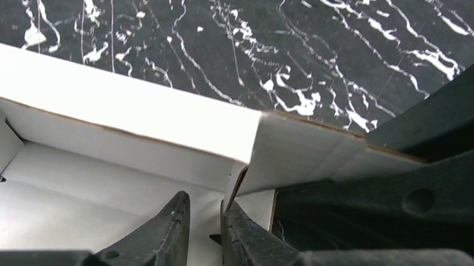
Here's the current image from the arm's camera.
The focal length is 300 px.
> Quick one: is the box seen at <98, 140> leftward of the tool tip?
yes
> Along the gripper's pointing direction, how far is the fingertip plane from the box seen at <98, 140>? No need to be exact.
18 mm
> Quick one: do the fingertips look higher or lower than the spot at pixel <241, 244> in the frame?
higher
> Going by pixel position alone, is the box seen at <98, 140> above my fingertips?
yes
